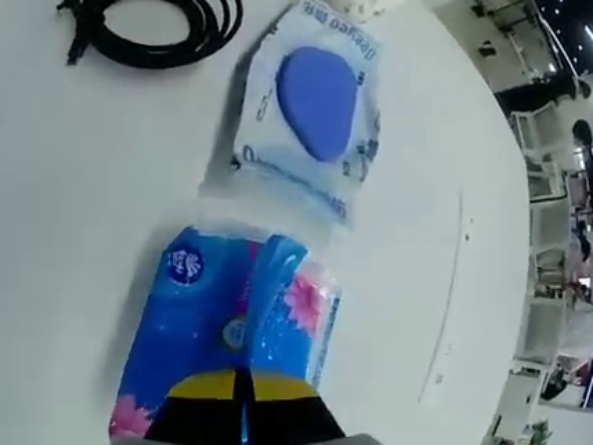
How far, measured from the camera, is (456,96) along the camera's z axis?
0.434m

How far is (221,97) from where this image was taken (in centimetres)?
18.4

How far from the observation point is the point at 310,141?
0.682 feet

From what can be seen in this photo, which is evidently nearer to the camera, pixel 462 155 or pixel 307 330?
pixel 307 330

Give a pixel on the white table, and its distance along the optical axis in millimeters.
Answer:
(18,194), 105 millimeters

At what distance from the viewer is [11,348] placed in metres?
0.091

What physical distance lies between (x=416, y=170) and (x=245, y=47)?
8.56 inches

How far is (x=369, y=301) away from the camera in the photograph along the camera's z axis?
24.4 centimetres

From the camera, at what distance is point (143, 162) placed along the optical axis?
151 millimetres

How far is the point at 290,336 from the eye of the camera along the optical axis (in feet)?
0.378

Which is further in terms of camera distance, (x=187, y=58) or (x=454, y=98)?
(x=454, y=98)

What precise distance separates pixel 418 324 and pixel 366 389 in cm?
9.4

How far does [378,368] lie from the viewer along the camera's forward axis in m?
0.249

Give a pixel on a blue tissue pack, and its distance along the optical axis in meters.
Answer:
(228, 325), 0.119 meters

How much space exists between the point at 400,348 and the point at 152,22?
1.192ft

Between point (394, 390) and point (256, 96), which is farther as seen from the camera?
point (394, 390)

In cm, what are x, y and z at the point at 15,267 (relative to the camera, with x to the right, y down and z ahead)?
(-14.9, 2.2, 10.1)

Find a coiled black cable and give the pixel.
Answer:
[154, 7]

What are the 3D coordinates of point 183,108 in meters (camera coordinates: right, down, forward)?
(-0.070, -0.075, 0.168)

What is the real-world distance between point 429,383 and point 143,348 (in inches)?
13.67
